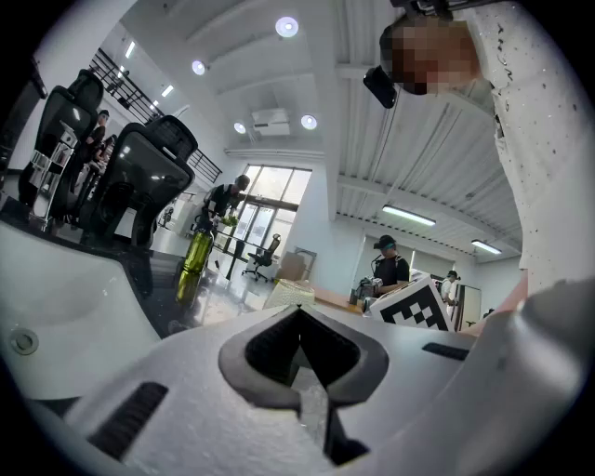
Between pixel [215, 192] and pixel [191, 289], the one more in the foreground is pixel [191, 289].
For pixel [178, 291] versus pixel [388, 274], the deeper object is pixel [388, 274].
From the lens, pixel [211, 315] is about 26.0 centimeters away.
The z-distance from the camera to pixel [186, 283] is 32.3 centimeters.
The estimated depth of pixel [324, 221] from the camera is 425.9 centimeters.
